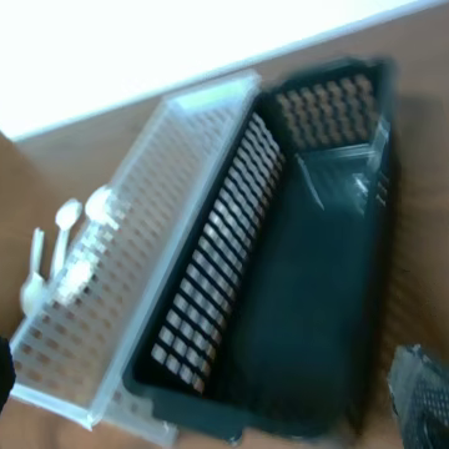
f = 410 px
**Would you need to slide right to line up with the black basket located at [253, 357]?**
yes

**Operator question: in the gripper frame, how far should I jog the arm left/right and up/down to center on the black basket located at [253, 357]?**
right by 3.9 cm / down by 13.7 cm

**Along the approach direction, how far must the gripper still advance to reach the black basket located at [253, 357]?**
15.2 cm

